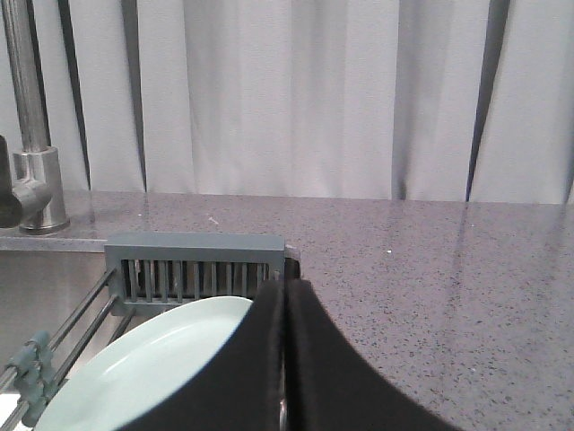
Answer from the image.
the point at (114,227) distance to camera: 51 cm
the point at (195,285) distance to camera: 47 cm
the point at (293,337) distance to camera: 9 cm
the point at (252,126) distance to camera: 60 cm
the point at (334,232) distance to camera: 52 cm
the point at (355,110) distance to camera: 59 cm
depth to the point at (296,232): 51 cm
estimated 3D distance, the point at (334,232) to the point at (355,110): 18 cm
